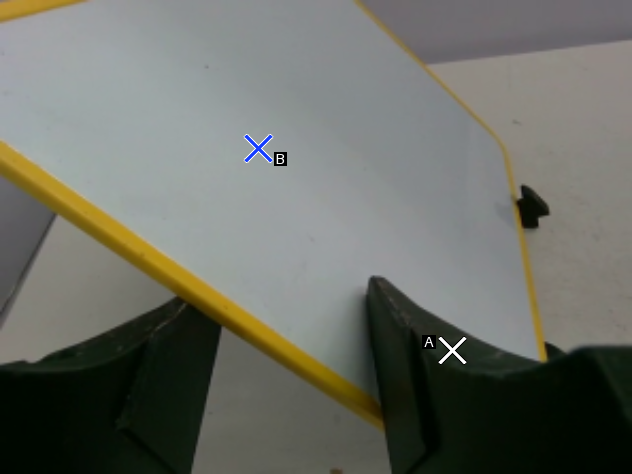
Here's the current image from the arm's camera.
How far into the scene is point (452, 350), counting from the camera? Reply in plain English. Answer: From the lens, point (452, 350) is about 8 centimetres away.
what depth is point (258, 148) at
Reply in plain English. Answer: The z-distance from the camera to point (258, 148) is 15 centimetres.
